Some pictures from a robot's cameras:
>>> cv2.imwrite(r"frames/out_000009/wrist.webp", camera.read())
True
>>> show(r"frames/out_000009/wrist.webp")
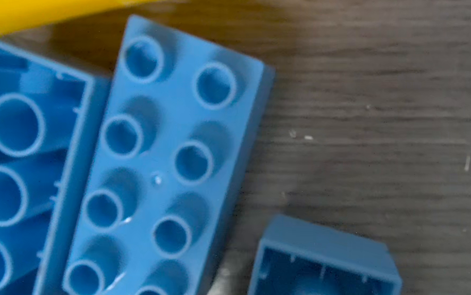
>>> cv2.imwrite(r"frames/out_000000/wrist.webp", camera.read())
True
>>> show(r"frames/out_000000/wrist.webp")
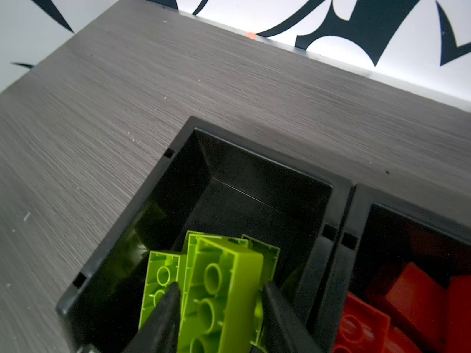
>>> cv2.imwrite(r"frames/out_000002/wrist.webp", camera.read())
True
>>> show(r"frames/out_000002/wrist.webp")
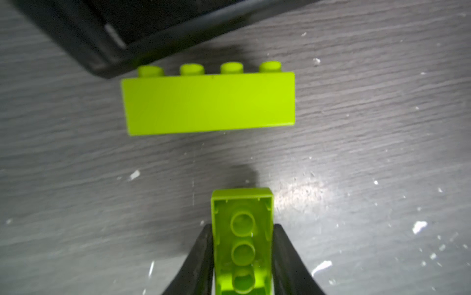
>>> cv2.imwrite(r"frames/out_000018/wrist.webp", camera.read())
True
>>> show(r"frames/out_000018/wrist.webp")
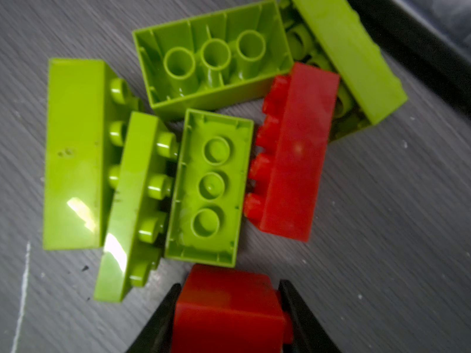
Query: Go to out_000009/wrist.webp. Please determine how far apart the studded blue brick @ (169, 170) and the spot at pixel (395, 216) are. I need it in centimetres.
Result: 6.0 centimeters
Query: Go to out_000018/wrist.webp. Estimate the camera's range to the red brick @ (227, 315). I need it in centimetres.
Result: 6.8 centimeters
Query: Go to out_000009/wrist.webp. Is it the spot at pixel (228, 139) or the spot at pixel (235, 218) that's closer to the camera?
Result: the spot at pixel (228, 139)
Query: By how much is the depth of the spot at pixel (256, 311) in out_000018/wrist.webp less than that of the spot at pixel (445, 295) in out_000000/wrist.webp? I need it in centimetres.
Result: 6.6 centimeters
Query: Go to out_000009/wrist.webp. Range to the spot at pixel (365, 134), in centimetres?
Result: 9.3 centimeters
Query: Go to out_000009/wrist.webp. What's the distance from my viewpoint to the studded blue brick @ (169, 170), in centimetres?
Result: 8.6 centimeters
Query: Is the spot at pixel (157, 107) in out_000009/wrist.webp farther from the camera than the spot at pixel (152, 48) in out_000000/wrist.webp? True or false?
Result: false
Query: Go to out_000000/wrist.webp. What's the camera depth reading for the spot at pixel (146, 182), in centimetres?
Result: 13.4 centimeters
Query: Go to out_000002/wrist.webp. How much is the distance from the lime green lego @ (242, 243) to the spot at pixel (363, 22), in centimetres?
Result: 13.2 centimeters
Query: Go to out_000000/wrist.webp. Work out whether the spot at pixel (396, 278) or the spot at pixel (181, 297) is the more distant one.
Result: the spot at pixel (396, 278)
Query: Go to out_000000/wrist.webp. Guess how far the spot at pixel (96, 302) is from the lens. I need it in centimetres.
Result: 12.2 centimeters
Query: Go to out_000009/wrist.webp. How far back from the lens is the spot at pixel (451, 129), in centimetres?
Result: 8.6 centimeters
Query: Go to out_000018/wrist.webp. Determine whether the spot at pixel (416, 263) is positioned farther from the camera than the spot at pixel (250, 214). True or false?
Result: true
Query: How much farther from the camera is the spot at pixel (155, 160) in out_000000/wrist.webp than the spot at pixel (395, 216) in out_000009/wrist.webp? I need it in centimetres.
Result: 14.3 centimeters
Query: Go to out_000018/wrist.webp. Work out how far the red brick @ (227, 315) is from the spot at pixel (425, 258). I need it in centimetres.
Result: 11.8 centimeters
